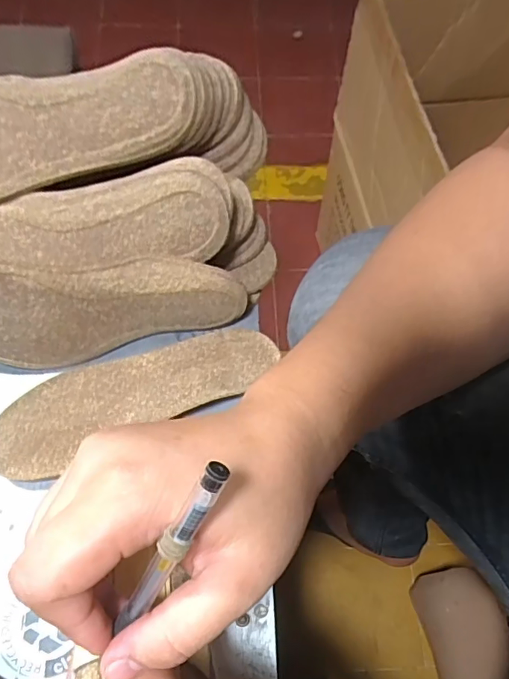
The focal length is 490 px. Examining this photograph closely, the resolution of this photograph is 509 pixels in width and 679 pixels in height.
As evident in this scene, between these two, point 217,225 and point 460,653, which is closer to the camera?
point 217,225

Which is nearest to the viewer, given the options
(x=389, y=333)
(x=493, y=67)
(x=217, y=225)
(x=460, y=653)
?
(x=389, y=333)

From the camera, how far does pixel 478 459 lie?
1.195 ft

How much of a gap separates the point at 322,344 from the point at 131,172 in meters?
0.26

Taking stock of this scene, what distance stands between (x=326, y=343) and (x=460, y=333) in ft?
0.28

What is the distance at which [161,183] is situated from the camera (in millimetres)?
413

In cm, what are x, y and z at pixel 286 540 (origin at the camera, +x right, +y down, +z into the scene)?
(1.4, 8.6, 19.2)

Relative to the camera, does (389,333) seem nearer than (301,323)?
Yes

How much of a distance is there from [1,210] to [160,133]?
13.2 cm

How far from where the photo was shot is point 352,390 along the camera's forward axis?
0.795 ft

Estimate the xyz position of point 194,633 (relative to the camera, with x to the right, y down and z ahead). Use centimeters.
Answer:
(-2.4, 11.5, 16.6)

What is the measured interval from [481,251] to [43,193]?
0.32m

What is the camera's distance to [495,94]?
107.7 centimetres

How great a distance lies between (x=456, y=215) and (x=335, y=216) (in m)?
0.73

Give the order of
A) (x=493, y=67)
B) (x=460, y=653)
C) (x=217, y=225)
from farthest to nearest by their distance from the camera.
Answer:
1. (x=493, y=67)
2. (x=460, y=653)
3. (x=217, y=225)

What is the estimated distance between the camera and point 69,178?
1.449 ft

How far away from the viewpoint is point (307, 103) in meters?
1.51

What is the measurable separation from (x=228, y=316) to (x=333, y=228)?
0.65 meters

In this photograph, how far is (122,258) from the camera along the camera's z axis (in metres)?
0.41

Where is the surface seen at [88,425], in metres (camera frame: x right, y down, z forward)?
(-0.135, 0.075, 0.398)

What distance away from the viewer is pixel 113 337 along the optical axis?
43.4cm

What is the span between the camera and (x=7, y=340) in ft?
1.35

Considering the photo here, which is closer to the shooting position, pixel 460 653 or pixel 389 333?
pixel 389 333
